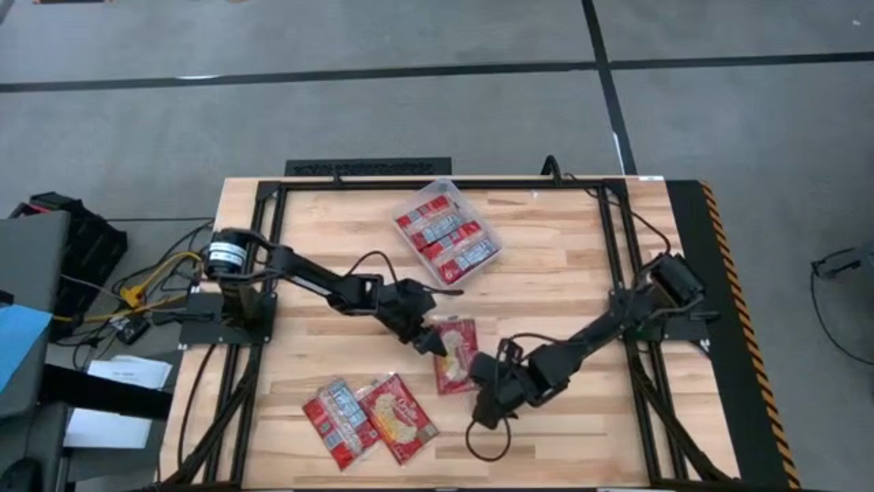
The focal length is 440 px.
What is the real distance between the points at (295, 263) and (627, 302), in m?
0.529
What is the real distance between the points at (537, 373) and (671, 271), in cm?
27.2
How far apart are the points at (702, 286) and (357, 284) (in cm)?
59.0
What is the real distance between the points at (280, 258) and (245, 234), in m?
0.070
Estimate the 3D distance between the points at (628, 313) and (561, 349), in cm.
12.6
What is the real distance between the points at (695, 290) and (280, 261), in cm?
64.5
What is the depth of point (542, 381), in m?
0.741
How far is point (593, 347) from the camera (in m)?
0.692
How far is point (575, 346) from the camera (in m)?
0.710
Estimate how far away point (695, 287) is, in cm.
64.9
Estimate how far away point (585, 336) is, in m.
0.700
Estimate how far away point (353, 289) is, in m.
0.841
